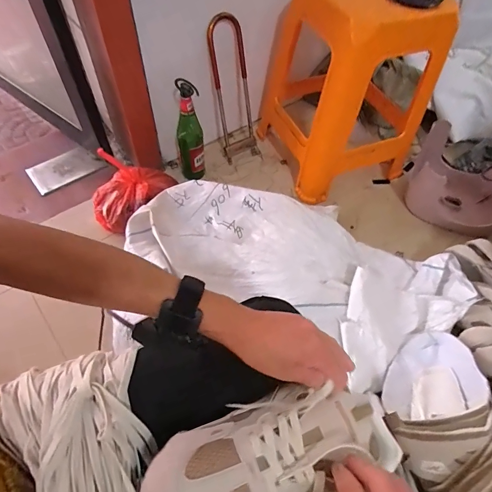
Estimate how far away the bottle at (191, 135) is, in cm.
92.1
